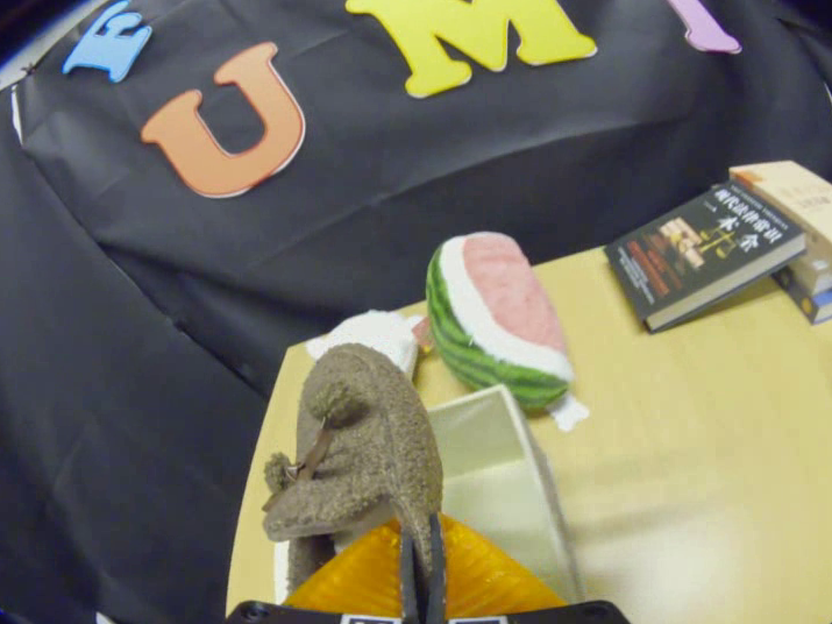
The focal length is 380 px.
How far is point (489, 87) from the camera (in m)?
0.47
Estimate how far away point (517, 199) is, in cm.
63.6
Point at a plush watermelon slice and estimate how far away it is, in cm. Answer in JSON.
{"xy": [497, 325], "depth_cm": 37.3}
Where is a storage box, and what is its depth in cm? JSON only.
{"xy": [502, 503], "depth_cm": 33.9}
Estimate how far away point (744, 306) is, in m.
0.39
